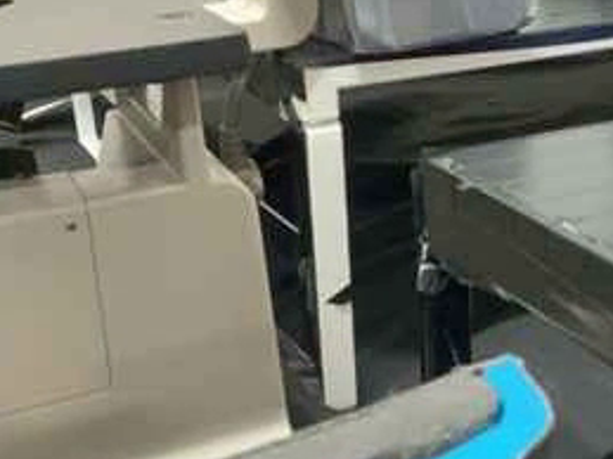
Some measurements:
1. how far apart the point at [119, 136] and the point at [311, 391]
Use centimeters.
Approximately 13.8 centimeters.
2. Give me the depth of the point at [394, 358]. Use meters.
Approximately 0.484 meters.
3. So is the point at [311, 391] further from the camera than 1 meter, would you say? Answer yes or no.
No.
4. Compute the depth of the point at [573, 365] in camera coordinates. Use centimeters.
Approximately 44.5 centimeters.
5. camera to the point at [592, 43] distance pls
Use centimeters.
Approximately 43.9 centimeters.
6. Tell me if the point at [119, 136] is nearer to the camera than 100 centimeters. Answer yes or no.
Yes.
